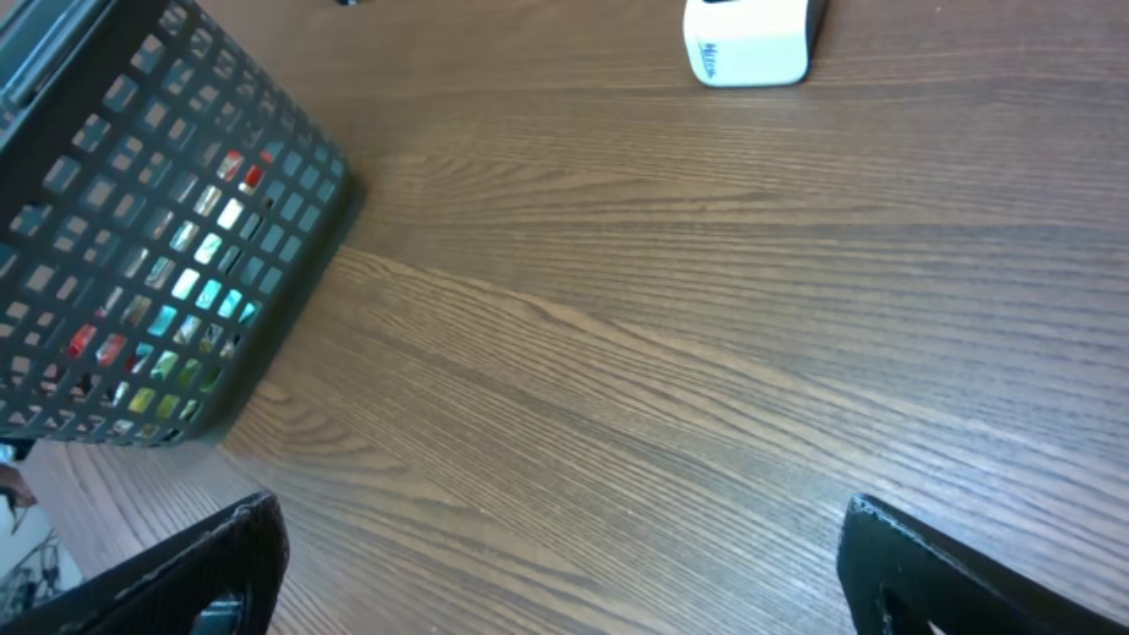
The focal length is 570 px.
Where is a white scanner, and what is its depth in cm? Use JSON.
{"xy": [750, 36], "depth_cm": 40.5}
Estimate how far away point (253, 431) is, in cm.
56.5
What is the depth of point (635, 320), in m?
0.409
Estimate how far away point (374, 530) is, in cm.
44.4
